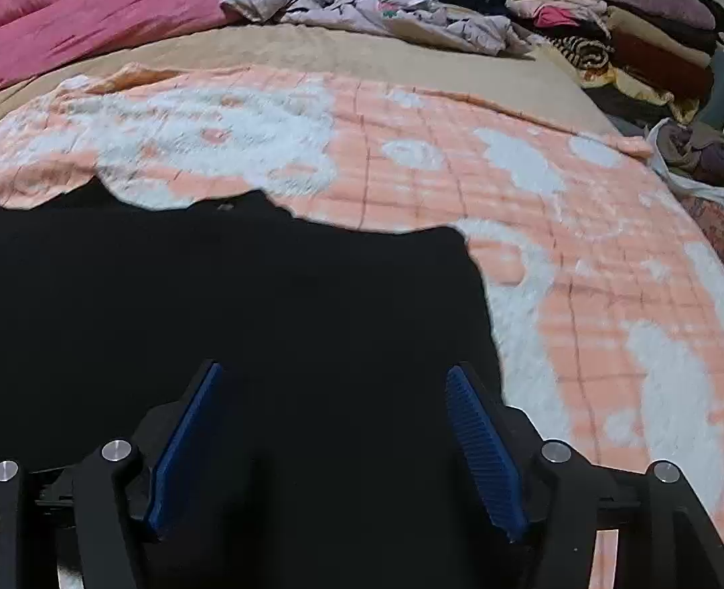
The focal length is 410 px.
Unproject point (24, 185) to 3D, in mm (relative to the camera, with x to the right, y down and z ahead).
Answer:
(-303, -93, 268)

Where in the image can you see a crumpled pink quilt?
[5,33]

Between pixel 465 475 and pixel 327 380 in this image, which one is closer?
pixel 465 475

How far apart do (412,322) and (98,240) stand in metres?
0.209

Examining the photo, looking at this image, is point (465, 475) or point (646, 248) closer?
point (465, 475)

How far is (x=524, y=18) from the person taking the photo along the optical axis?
1.217 meters

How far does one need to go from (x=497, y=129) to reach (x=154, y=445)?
0.504 metres

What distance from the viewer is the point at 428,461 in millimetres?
169

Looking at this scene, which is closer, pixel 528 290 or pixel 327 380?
pixel 327 380

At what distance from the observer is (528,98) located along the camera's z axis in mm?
587

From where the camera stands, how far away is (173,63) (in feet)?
1.786

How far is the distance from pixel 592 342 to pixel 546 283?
0.055 m

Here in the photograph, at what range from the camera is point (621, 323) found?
0.846 feet

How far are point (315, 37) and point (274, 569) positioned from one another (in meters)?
0.825

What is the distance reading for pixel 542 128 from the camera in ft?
1.639

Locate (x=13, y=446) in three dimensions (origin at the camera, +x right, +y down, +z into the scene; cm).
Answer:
(-16.1, 7.6, 13.1)

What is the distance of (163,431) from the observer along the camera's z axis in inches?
3.18

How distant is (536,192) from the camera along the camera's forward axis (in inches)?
14.45
